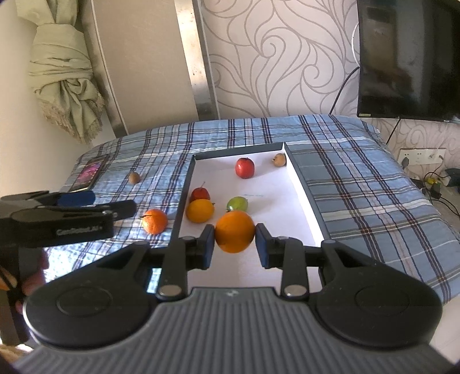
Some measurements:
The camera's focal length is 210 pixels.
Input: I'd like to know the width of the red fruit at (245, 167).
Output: About 33 mm.
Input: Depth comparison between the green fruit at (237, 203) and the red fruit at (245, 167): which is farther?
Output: The red fruit.
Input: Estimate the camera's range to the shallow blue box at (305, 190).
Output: About 278 mm.
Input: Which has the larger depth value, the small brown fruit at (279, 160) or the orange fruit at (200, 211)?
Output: The small brown fruit.
